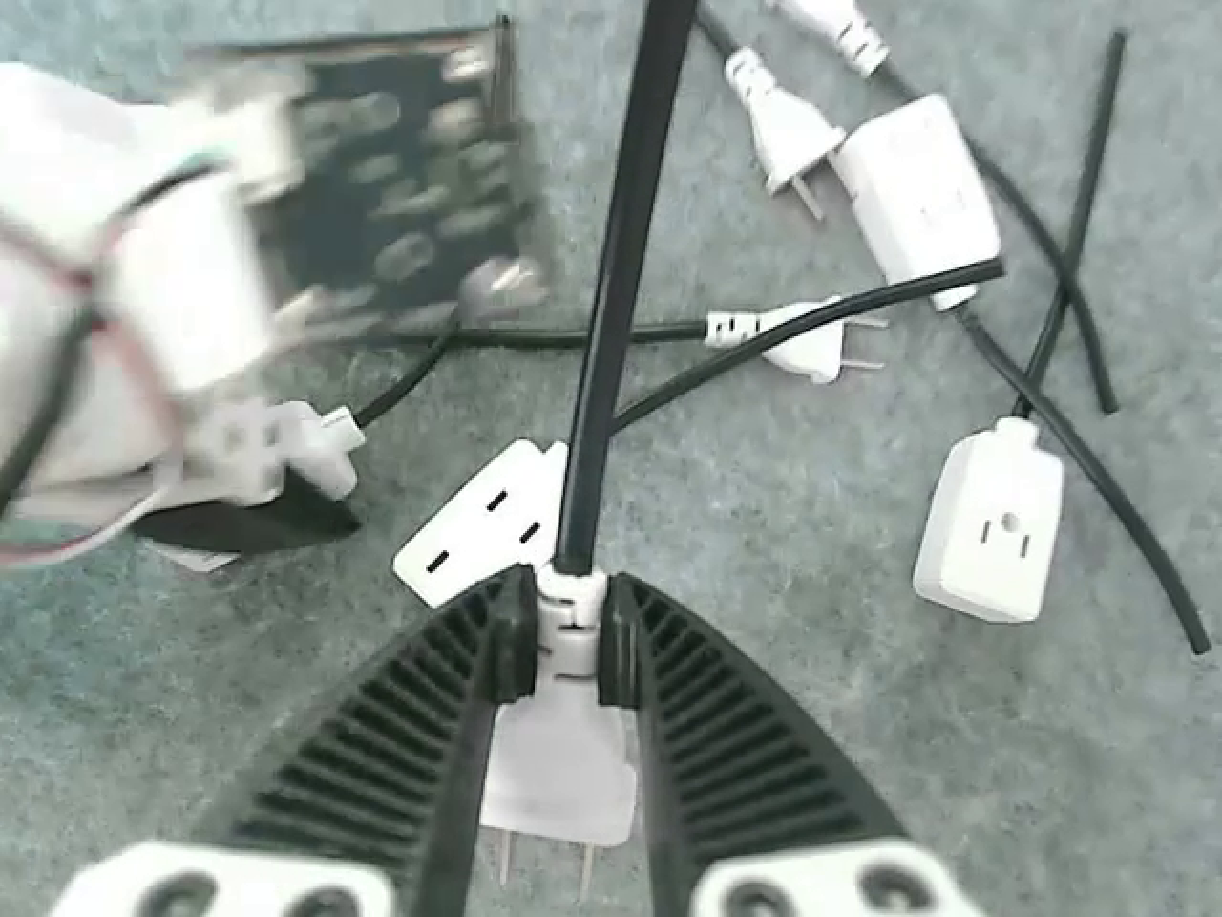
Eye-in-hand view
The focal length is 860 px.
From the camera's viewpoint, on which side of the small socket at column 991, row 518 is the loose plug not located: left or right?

right

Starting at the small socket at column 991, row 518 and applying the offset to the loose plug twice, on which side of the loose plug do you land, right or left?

left

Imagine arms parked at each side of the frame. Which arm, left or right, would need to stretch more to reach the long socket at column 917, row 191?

left

